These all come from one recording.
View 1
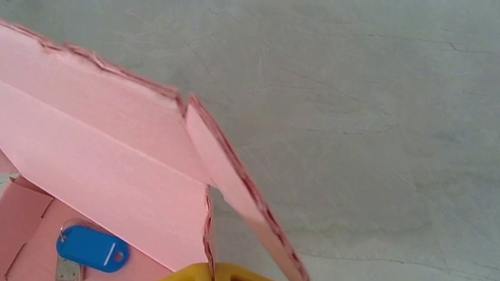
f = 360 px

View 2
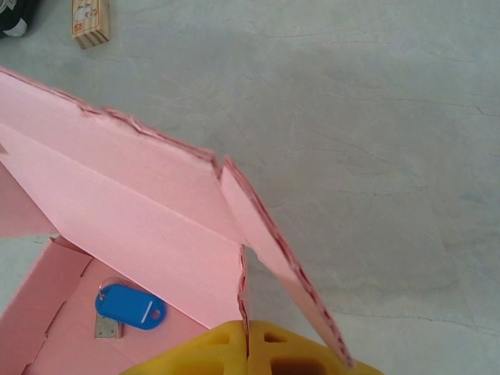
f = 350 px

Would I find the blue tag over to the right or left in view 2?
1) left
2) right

1

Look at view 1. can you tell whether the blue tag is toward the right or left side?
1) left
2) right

1

